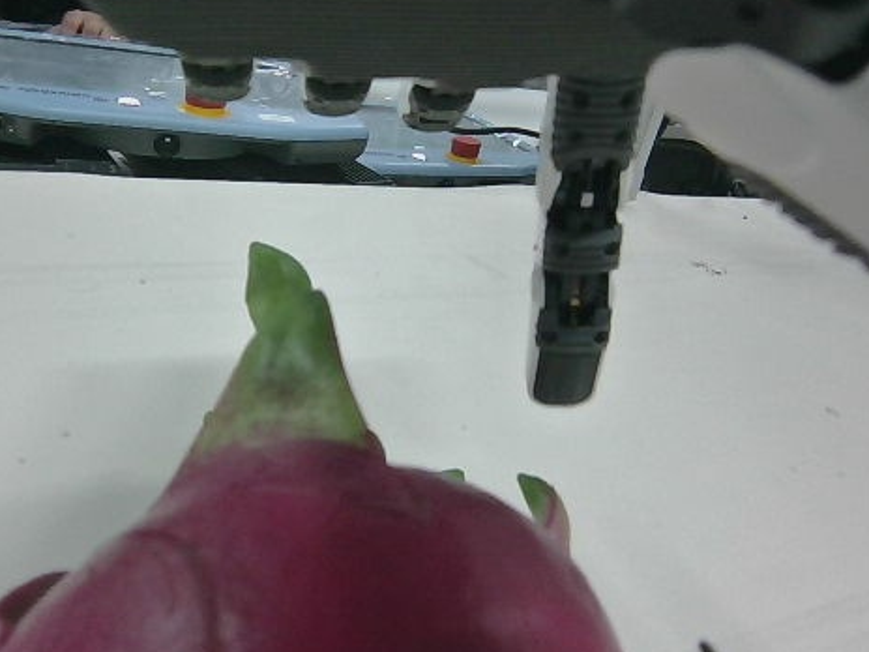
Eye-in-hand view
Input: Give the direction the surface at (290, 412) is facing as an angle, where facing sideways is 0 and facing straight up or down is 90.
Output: 81°.
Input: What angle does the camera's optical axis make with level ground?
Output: 27°.
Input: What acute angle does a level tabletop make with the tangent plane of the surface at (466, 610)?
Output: 15°.
